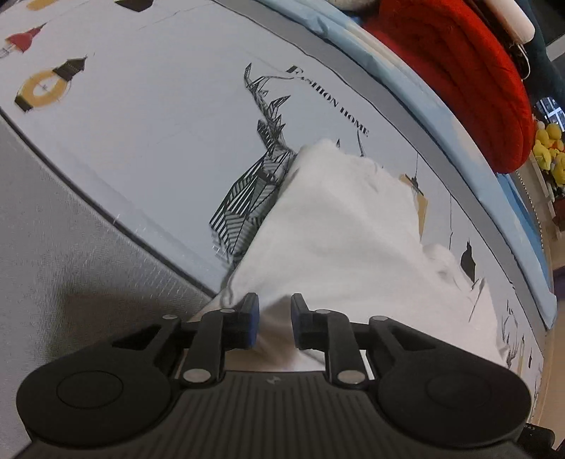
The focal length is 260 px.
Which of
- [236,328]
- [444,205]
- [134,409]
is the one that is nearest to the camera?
[134,409]

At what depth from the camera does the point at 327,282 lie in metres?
0.178

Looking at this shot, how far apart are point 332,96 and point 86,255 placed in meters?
0.304

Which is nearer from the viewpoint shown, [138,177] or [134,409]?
[134,409]

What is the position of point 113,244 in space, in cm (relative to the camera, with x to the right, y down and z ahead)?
(-10.2, 0.5, 14.5)

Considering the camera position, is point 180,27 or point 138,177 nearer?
point 138,177

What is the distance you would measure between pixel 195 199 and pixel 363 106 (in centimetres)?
26.9

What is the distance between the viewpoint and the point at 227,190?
0.624 feet

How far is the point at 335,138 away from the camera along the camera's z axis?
0.858 ft

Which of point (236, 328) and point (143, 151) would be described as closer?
point (236, 328)

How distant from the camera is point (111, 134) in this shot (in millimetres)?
161

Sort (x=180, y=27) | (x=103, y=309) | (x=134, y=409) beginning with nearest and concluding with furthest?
(x=134, y=409) < (x=103, y=309) < (x=180, y=27)

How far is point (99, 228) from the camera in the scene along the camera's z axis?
0.467 feet

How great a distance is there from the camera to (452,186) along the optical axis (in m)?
0.377

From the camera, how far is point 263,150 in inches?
8.49

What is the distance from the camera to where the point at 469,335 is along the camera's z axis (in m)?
0.285

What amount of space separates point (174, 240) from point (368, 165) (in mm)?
173

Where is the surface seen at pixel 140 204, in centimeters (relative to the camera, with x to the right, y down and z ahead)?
(-9.0, -2.1, 15.9)

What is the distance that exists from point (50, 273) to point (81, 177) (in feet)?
0.227

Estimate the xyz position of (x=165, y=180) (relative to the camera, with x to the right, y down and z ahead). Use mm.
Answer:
(-77, -39, 171)

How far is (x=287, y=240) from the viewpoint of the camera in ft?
0.576

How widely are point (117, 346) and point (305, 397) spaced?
0.199ft

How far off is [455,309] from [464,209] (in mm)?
197
